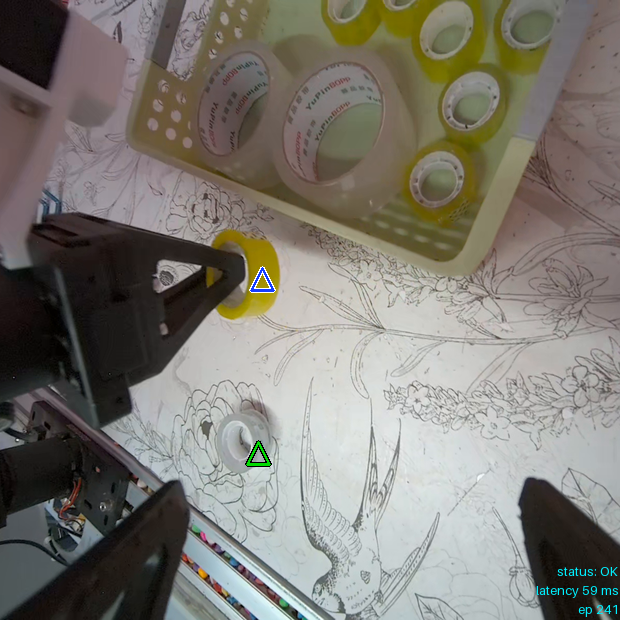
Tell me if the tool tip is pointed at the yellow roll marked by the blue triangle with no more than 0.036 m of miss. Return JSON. {"value": false}
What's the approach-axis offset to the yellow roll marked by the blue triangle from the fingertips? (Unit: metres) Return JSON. {"value_m": 0.127}
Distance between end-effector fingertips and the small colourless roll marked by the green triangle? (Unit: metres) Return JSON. {"value_m": 0.219}
